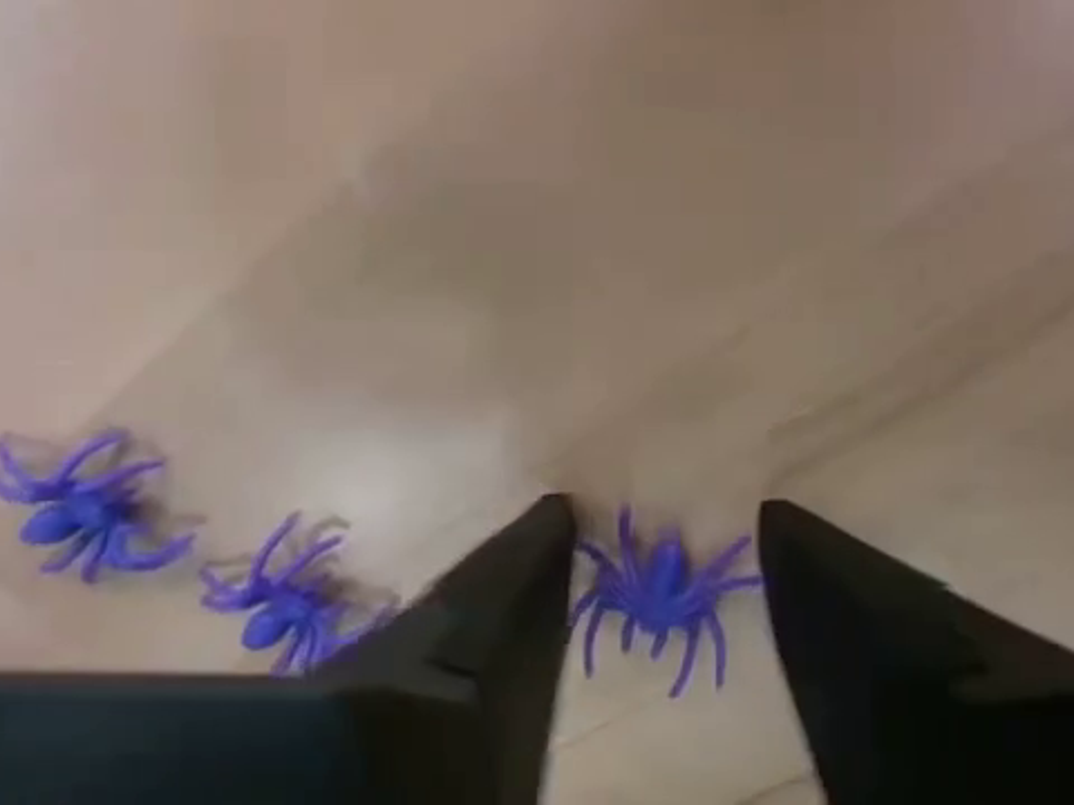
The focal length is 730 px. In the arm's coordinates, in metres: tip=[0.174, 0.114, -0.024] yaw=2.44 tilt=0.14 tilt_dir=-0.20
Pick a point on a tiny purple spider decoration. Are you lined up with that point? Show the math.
Tiny purple spider decoration: pixel (88, 506)
Where the gripper would land: (680, 534)
Offset right in the picture ≈ -0.086 m
Offset up in the picture ≈ 0.006 m
Picture right, in the arm's axes = (cos(yaw), sin(yaw)) = (cos(2.44), sin(2.44)) = (-0.764, 0.645)
Picture up, in the arm's axes = (-sin(yaw), cos(yaw)) = (-0.645, -0.764)
Move = offset right × picture right + offset up × picture up = -0.086 × (-0.764, 0.645) + 0.006 × (-0.645, -0.764) = (0.062, -0.060) m
Goal = tip + move = (0.174, 0.114) + (0.062, -0.060) = (0.236, 0.054) m
Distance to move = √(0.062² + (-0.060)²) = 0.086 m
Lined up (within 0.02 m)? 0.086 ≥ 0.02, so no
